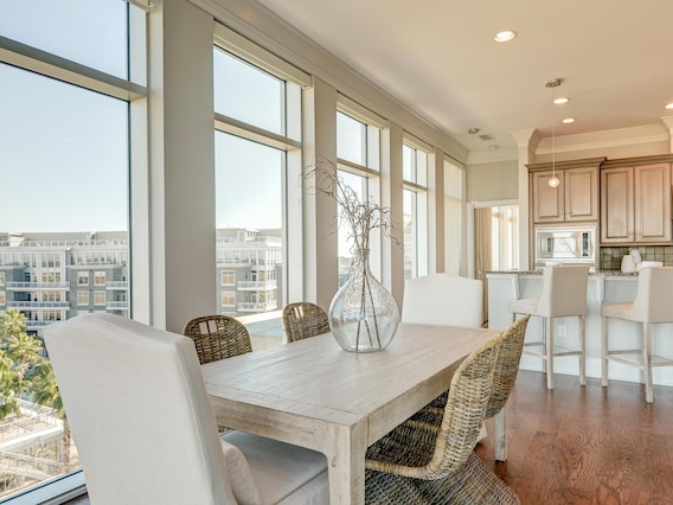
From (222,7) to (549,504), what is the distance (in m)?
3.33

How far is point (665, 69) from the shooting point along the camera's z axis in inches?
169

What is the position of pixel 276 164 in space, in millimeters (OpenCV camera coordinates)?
(-491, -727, 3852)

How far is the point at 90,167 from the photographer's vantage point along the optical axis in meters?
2.52

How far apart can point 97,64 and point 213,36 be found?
818 mm

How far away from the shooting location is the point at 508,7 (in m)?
3.24

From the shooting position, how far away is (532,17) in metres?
3.37

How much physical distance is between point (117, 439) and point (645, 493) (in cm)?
231

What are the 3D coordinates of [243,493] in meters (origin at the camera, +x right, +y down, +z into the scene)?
(-0.23, 0.60, 1.17)

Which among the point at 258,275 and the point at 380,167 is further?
the point at 380,167

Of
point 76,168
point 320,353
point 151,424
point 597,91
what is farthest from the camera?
point 597,91

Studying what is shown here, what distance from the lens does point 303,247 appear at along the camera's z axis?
3.93m

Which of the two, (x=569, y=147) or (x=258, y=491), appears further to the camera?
(x=569, y=147)

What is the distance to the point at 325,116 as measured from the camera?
4066mm

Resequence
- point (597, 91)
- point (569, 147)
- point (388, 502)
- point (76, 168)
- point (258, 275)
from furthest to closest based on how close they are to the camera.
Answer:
point (569, 147) > point (597, 91) > point (258, 275) > point (76, 168) > point (388, 502)

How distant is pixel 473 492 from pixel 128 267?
2.12m

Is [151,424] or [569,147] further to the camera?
[569,147]

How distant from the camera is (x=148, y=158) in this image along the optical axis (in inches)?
106

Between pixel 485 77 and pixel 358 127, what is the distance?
1367 mm

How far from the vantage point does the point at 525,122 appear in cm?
605

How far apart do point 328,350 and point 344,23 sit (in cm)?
260

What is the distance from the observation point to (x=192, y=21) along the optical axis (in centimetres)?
284

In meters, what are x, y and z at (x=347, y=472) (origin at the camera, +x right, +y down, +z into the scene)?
(0.03, 0.56, 1.20)
